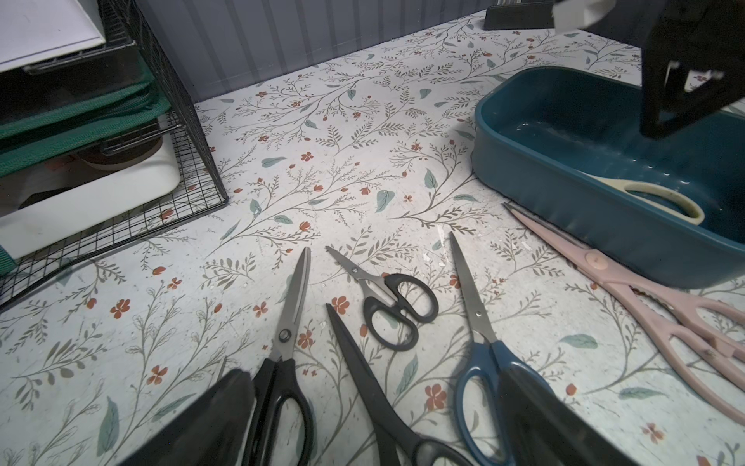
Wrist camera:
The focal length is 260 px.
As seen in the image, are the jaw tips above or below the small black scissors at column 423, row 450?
Above.
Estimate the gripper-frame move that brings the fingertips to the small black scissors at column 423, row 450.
31 mm right, 95 mm down, 23 mm forward.
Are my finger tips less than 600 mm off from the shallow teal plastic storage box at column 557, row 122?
Yes.
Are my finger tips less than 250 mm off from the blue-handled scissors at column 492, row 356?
Yes.
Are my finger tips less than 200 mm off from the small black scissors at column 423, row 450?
Yes.
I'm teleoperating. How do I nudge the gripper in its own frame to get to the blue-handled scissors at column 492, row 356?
86 mm right, 69 mm down, 66 mm forward.
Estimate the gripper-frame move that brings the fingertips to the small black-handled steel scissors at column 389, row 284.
15 mm right, 53 mm down, 122 mm forward.
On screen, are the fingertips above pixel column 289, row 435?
Yes.
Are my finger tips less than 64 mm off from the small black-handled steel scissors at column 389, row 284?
No.
